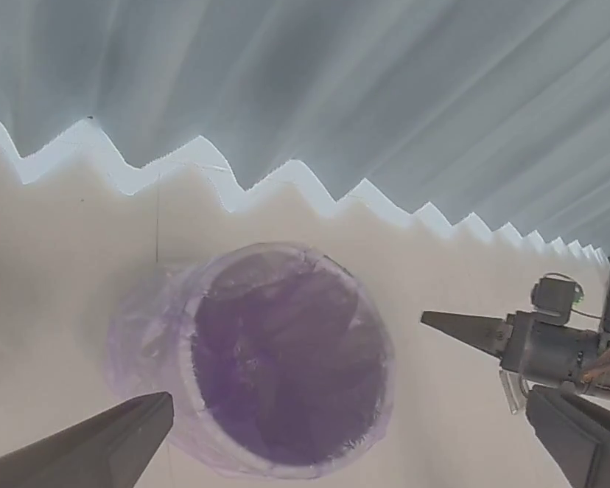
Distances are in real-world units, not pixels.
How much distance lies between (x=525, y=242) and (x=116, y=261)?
131.3 centimetres

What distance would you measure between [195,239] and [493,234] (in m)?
0.96

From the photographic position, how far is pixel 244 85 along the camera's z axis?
0.57 metres

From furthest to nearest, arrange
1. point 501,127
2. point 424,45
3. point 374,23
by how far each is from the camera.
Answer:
point 501,127 → point 424,45 → point 374,23

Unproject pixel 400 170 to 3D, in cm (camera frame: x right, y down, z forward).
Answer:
(21.3, -16.3, 82.7)

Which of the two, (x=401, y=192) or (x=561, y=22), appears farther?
(x=401, y=192)

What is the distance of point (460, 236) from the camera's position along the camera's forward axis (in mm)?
1090

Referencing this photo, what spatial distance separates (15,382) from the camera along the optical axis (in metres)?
0.43

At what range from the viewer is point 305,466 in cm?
31.7

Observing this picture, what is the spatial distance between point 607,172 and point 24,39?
1.35 metres

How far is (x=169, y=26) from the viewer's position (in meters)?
0.42

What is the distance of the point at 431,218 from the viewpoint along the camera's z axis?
104.8cm

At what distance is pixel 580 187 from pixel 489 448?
2.600 feet

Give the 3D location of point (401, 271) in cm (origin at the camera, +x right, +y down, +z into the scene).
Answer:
(22.7, 6.7, 88.5)

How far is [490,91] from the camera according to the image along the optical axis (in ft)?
2.07

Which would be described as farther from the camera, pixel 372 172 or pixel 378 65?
pixel 372 172

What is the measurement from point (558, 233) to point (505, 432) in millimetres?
864

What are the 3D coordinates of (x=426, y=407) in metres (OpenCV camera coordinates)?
(0.239, 0.333, 0.721)

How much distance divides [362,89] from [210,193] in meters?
0.34

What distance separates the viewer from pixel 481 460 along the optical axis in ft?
2.33

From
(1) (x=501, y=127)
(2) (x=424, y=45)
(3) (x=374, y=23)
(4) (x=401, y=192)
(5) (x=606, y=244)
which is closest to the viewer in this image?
(3) (x=374, y=23)

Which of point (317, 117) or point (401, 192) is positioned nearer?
point (317, 117)

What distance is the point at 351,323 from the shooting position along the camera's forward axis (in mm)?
441
